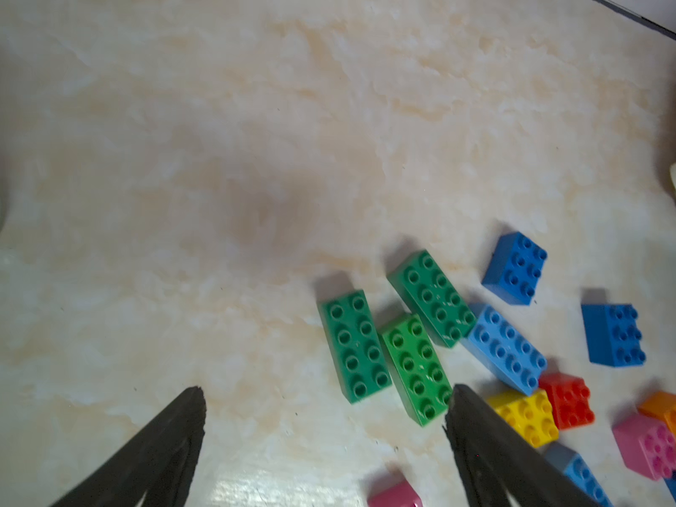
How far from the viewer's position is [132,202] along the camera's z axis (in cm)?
18.1

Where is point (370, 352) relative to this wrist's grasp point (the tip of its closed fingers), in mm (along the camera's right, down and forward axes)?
(26, 14, 95)

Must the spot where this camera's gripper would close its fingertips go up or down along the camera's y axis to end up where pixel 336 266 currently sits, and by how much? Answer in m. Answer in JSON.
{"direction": "up", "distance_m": 0.038}

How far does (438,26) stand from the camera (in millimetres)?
270

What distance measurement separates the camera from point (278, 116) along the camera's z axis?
215 millimetres

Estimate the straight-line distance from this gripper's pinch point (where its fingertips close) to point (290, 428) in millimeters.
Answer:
115

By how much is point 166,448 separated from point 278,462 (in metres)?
0.138

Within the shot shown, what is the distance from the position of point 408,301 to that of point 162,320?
169 millimetres

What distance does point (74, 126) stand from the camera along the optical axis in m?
0.177

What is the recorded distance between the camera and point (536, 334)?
0.826ft

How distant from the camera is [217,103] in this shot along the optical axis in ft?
0.668

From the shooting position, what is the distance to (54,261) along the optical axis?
166 millimetres

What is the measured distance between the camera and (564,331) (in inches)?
10.22

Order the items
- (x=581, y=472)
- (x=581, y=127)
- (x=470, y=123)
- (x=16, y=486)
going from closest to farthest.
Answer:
1. (x=16, y=486)
2. (x=581, y=472)
3. (x=470, y=123)
4. (x=581, y=127)

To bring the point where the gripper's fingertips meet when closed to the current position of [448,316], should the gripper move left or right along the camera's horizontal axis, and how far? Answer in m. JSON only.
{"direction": "right", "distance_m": 0.083}

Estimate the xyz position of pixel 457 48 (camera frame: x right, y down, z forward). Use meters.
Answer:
(0.114, -0.184, 0.273)

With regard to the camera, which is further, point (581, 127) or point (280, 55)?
point (581, 127)

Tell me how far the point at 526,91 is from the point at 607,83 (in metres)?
0.116

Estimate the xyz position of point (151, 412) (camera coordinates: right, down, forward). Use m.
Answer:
(-0.115, 0.091, 0.170)

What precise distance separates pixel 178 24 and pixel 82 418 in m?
0.259

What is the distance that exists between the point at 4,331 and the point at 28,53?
17.0cm

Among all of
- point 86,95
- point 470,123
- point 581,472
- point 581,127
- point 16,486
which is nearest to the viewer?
point 16,486

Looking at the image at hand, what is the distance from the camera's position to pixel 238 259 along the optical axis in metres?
0.194

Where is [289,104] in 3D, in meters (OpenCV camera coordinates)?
(-0.039, -0.111, 0.219)

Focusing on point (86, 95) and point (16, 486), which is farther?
point (86, 95)

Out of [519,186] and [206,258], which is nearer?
[206,258]

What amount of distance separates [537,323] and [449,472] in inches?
5.28
